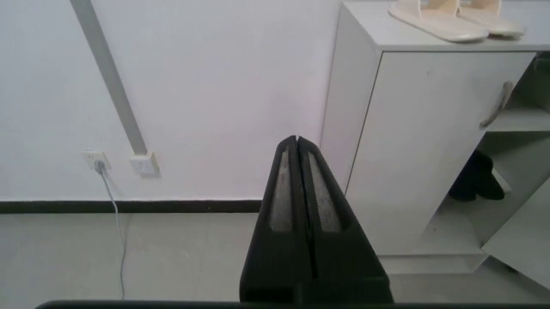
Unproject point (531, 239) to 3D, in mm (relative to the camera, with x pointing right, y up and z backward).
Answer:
(612, -191, -645)

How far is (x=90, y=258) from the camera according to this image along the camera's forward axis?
842 mm

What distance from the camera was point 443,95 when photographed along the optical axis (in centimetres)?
41.6

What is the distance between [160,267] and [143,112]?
464 millimetres

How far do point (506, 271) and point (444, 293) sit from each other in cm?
23.8

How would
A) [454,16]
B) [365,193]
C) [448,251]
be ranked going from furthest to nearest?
[448,251]
[365,193]
[454,16]

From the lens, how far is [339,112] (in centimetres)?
57.5

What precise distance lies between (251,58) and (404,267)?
75.8cm

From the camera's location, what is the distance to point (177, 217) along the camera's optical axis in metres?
0.935

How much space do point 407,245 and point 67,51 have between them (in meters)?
0.936

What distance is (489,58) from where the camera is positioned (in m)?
0.382

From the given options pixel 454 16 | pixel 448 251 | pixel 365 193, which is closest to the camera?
pixel 454 16

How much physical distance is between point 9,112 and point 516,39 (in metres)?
1.044

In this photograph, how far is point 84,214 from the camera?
3.062 feet

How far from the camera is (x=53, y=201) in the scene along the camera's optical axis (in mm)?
892

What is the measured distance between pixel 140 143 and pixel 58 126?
0.206 meters

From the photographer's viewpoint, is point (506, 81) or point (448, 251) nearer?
point (506, 81)

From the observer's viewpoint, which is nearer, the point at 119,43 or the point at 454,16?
the point at 454,16

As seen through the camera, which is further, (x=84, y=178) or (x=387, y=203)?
(x=84, y=178)

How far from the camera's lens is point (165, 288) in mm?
791

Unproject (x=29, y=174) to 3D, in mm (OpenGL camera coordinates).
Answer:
(-728, -47, -823)

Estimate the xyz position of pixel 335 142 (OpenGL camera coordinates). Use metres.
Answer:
(0.137, 0.037, -0.610)

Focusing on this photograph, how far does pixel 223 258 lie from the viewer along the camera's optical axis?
85.2cm
